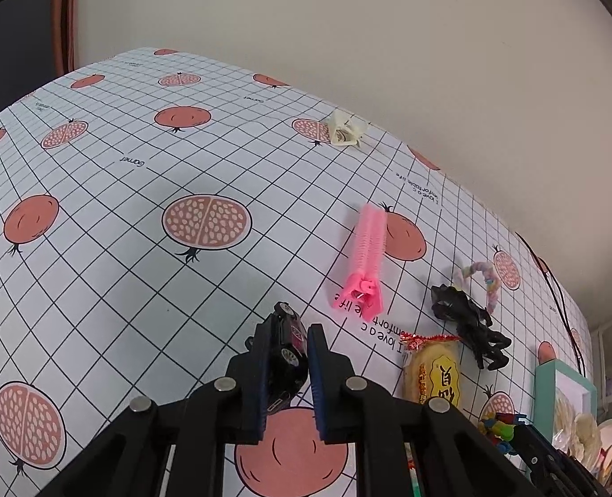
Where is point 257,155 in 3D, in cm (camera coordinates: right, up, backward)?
(-5.1, 10.0, -27.7)

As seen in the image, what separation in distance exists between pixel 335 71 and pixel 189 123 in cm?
28.4

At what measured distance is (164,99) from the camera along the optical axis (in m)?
0.310

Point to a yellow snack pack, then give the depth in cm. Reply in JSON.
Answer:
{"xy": [436, 373], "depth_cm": 15.9}

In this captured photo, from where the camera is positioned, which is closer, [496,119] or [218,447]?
[218,447]

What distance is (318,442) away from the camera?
0.448 ft

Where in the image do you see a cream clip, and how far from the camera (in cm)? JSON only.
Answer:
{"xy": [347, 130], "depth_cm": 31.9}

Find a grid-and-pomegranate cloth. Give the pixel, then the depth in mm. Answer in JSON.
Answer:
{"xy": [109, 232], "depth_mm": 175}

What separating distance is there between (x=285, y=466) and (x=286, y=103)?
1.432 ft

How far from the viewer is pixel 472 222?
0.339 metres

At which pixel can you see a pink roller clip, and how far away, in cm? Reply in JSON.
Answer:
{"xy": [365, 259], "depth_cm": 20.1}

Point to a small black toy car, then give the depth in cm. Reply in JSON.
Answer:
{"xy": [287, 353], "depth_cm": 10.5}

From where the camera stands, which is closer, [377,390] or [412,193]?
[377,390]

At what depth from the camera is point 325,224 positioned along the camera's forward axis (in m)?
0.244

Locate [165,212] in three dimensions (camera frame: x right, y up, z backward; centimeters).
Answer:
(-11.4, 3.0, -20.2)

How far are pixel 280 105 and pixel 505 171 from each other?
394mm

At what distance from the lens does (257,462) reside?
0.120 metres

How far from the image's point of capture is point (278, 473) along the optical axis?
0.119 meters

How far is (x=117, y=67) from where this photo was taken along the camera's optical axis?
14.45 inches

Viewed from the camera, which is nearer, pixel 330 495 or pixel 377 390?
pixel 377 390

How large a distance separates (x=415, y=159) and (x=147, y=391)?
0.419 metres

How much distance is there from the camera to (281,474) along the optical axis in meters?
0.119
